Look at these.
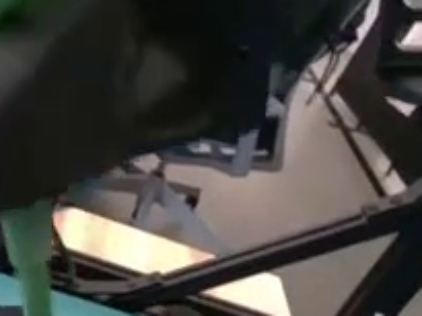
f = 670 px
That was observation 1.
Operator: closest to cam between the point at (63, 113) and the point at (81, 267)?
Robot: the point at (63, 113)
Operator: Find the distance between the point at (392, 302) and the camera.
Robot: 65.6 cm
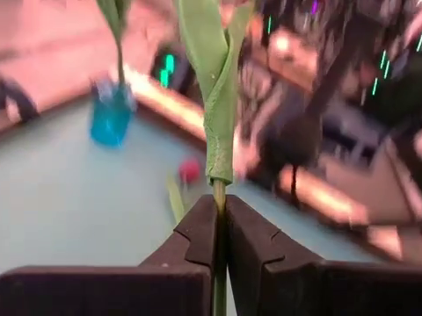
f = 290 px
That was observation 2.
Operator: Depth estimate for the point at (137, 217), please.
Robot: 39.3 cm
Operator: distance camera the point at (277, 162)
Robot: 50.0 cm
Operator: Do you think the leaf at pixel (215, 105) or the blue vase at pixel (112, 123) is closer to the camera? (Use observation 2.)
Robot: the leaf
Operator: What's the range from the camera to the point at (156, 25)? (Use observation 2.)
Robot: 378.2 cm
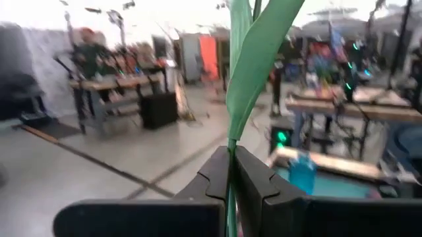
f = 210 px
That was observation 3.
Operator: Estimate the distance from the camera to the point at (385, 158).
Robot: 66.4 cm
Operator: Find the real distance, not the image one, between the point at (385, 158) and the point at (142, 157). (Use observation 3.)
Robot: 248.2 cm
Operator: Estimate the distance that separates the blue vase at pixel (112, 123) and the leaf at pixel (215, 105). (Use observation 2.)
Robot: 38.3 cm
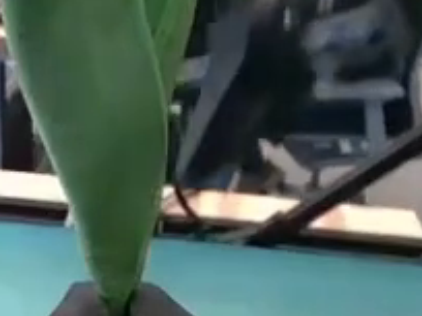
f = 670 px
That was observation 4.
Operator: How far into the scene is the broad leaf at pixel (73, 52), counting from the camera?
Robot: 9.4 cm
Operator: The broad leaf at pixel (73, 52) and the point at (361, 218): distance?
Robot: 82.6 cm
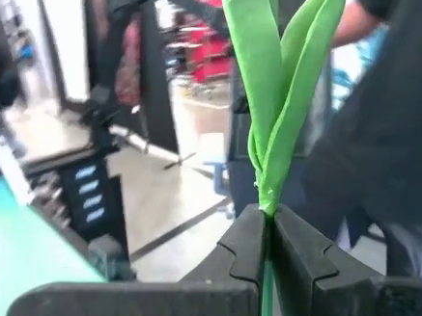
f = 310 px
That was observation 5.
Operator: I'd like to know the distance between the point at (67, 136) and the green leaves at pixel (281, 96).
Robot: 380.1 cm
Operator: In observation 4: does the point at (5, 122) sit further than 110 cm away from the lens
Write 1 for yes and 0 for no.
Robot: 1
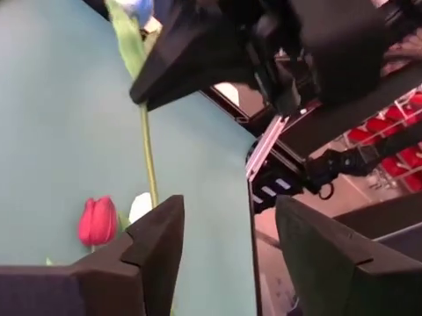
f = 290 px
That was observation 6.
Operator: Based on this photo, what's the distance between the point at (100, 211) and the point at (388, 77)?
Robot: 248.9 cm
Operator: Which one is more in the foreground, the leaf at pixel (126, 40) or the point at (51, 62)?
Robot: the leaf at pixel (126, 40)
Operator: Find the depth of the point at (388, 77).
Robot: 217.0 cm
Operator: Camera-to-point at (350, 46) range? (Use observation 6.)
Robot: 12.4 cm
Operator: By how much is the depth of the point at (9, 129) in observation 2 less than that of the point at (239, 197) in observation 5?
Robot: 85.4 cm
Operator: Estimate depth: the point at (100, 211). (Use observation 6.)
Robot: 26.0 cm
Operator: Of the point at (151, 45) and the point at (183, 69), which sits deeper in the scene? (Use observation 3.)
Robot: the point at (183, 69)
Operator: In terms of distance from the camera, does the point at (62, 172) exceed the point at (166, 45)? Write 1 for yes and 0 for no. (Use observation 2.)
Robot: 0
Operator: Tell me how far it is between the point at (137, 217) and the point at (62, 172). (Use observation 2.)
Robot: 12.4 cm
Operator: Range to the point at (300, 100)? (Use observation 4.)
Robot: 31.7 cm
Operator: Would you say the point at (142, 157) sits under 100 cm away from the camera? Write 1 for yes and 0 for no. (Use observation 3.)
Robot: 0
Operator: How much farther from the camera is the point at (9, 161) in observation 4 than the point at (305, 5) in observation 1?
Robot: 191.9 cm
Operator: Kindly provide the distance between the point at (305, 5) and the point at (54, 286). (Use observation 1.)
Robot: 53.5 cm
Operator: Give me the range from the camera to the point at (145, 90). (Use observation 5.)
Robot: 284.6 cm
